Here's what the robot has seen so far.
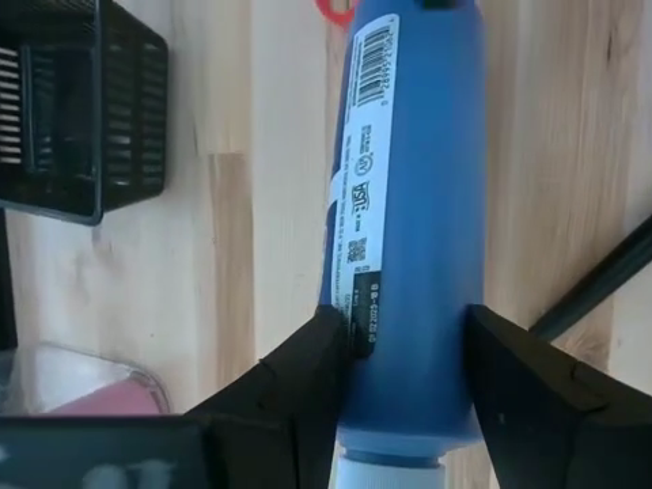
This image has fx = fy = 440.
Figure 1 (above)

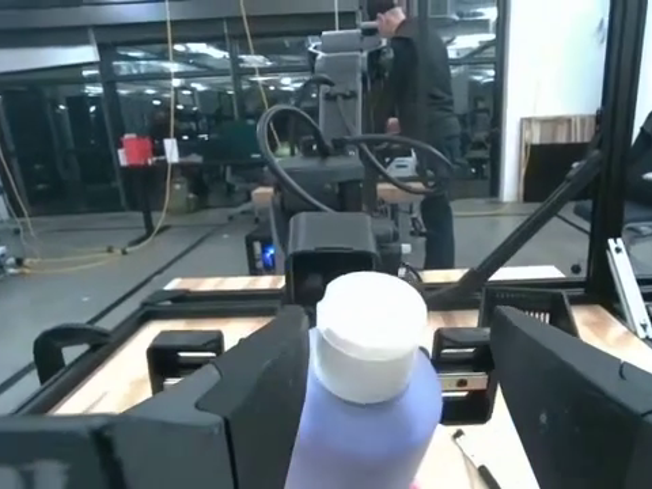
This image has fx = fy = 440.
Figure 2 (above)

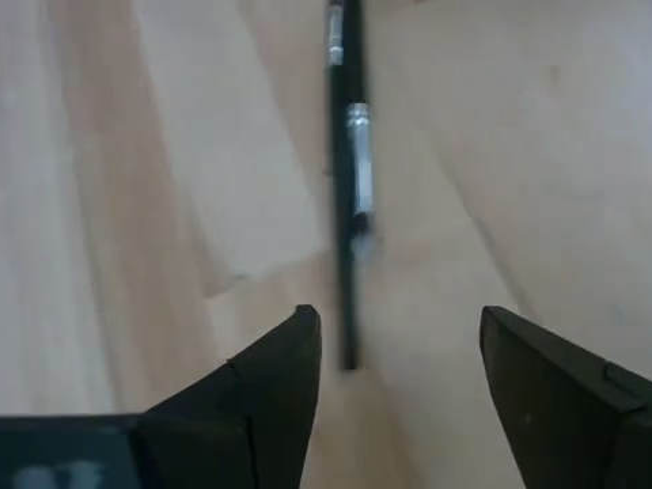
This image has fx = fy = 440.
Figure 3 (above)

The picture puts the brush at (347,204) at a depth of 0.142 m.
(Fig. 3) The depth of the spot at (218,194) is 0.156 m.
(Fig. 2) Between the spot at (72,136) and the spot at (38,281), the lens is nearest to the spot at (38,281).
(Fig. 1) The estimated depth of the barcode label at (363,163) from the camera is 0.108 m.
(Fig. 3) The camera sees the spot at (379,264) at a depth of 0.134 m.
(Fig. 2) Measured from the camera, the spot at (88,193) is 4.200 m away.
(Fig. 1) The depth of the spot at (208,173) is 0.251 m.
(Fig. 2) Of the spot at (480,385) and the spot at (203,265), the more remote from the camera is the spot at (203,265).
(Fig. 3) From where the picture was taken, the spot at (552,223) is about 0.125 m away.
